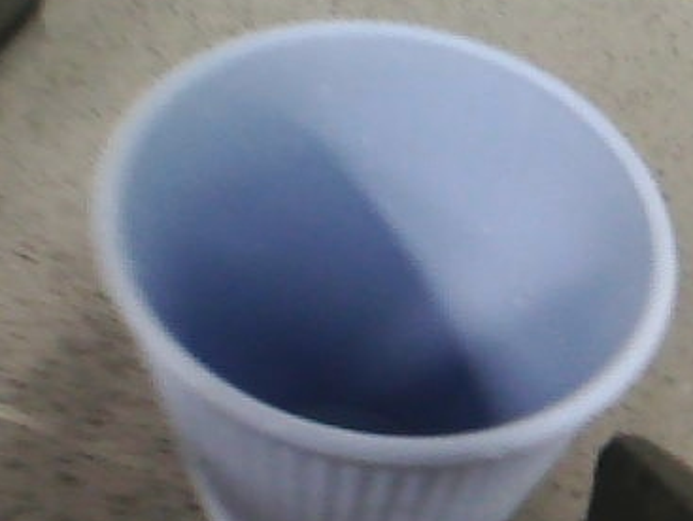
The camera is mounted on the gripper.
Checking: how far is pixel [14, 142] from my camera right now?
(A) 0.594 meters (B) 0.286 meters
B

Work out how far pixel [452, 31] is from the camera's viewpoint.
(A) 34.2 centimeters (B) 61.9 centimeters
A

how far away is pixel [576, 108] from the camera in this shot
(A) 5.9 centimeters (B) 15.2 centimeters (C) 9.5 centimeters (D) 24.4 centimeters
B

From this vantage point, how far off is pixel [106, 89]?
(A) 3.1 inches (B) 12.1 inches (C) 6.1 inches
B

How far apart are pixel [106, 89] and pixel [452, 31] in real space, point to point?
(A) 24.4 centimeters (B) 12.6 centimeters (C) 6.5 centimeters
B

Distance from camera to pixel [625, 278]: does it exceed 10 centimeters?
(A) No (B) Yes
B

